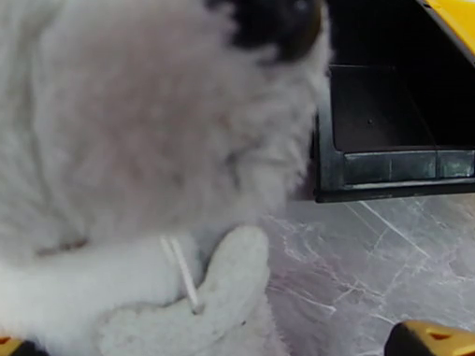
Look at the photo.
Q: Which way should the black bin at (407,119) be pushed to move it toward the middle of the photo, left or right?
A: Left
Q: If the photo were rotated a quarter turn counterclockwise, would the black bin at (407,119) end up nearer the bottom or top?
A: Top
